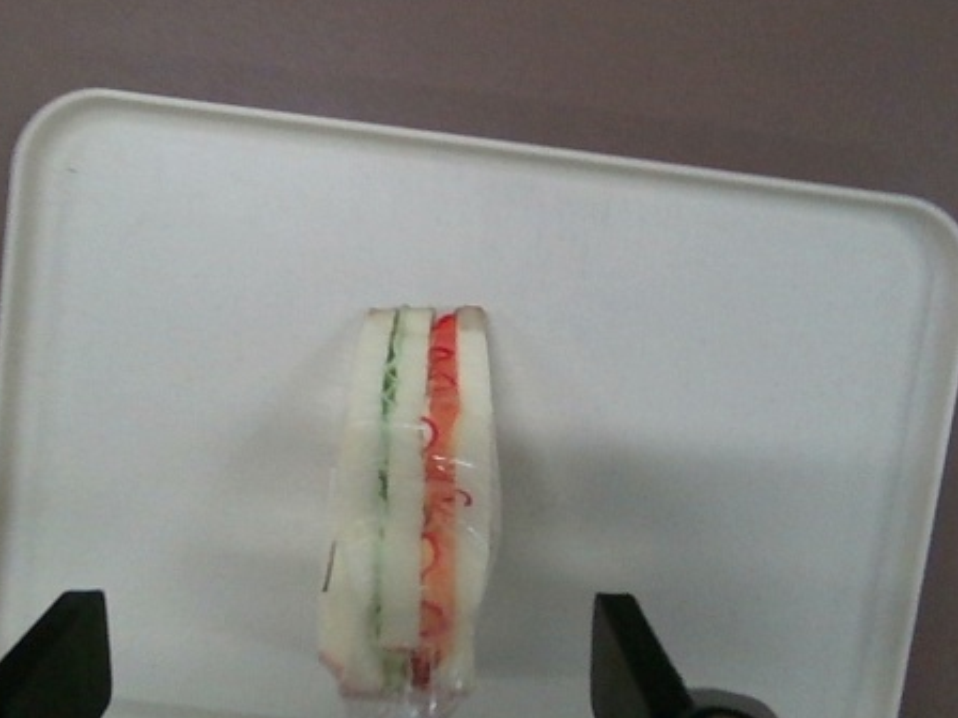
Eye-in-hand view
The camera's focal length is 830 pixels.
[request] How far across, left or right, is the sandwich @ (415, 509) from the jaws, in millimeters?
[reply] 12 mm to the right
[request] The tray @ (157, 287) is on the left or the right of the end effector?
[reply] Left
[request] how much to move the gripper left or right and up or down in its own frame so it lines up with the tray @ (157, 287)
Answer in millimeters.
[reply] 90 mm to the left, then 45 mm up
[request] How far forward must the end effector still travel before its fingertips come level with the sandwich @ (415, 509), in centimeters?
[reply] Approximately 8.2 cm
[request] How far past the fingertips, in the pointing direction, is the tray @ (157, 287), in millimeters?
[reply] Approximately 172 mm
